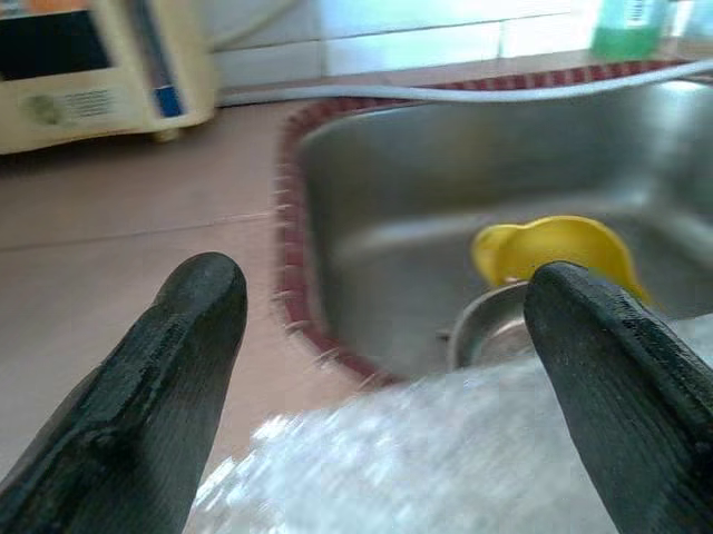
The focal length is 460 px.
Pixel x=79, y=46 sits 10.9 inches from the camera.
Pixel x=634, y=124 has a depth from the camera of 17.1 inches.
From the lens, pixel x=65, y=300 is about 8.4 inches away.
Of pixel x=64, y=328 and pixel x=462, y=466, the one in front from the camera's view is pixel x=462, y=466.
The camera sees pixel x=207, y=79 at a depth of 13.4 inches.
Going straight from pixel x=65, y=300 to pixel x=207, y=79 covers 8.0 inches.
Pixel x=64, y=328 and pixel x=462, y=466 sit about 7.2 inches from each other.
